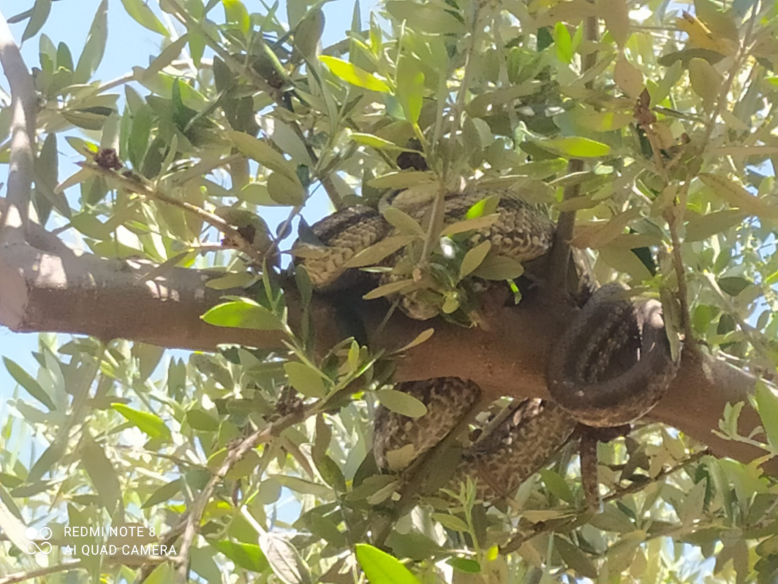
Find the depth of the point at [440, 484].
about 77.9 cm

From where the camera stands, is the green leaf at [242, 316] or the point at [528, 470] closer?
the green leaf at [242, 316]

Could you work out the distance between the dark snake coil at [576, 370] and the green leaf at [242, 316]?
about 24.9 cm

Depth reading at the dark snake coil?
about 76.8 cm

At what distance from the camera does the point at [188, 329] appear?
about 70.5 cm

What distance is the twig at [574, 189] from the camera at?
about 70.8 cm

Estimate how far from the lens the point at [419, 263] is.
about 64.3 cm

